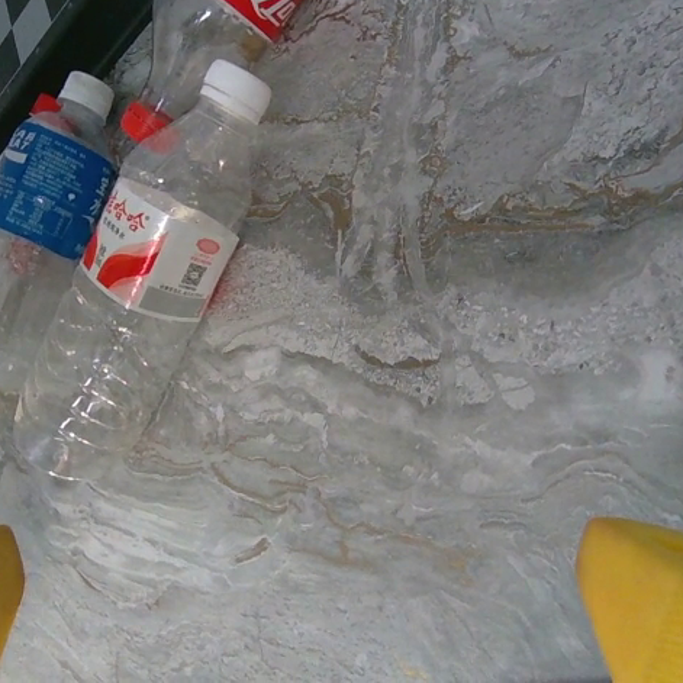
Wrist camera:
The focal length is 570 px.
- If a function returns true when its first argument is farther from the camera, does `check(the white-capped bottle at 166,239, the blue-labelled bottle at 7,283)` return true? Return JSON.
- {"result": "no"}
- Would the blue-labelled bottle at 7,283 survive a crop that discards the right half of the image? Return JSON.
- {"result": "yes"}
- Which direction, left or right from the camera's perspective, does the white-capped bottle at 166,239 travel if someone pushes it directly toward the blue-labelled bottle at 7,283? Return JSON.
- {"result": "left"}
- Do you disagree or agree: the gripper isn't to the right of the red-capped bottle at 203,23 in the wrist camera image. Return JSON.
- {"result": "disagree"}
